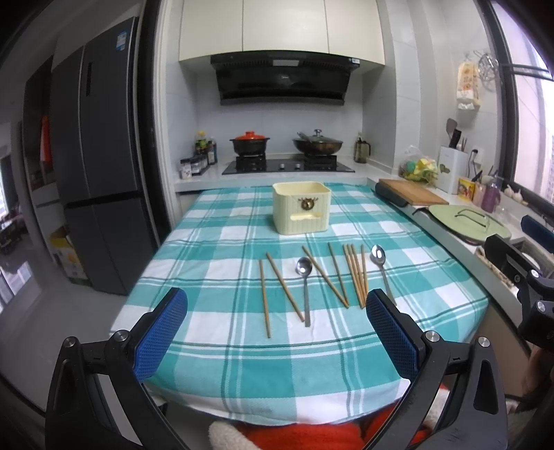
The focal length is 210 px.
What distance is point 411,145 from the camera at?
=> 101.2 cm
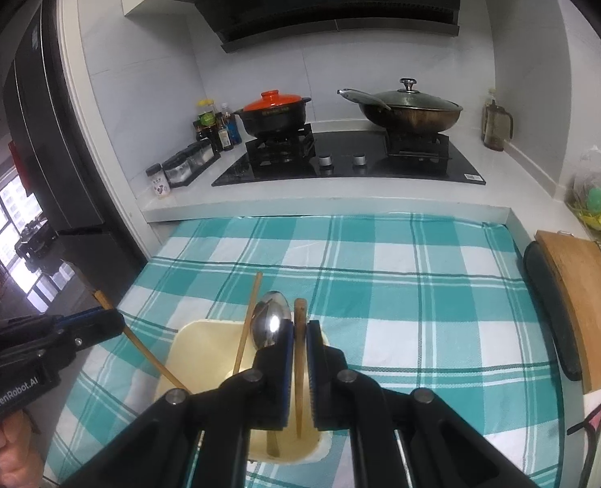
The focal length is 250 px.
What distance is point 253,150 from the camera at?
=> 72.5 cm
